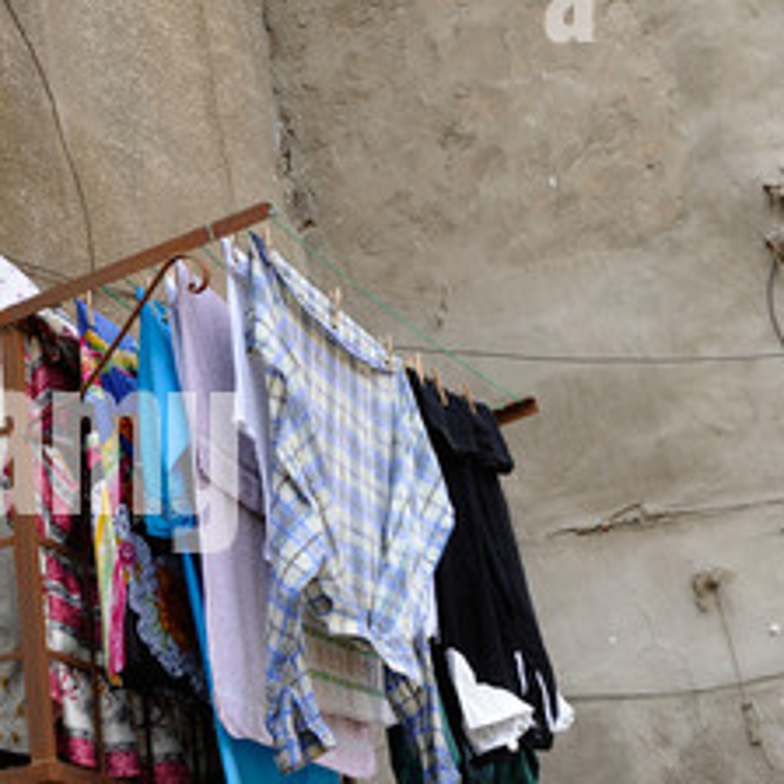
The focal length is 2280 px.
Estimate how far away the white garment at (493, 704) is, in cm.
536.7
